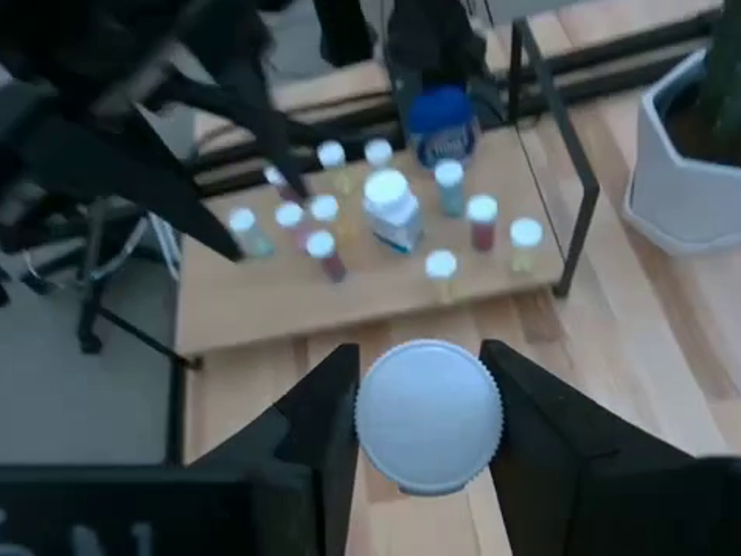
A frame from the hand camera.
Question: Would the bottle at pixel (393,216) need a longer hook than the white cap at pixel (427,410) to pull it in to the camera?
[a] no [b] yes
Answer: b

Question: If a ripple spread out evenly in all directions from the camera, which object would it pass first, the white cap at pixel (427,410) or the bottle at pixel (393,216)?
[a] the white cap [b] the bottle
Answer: a

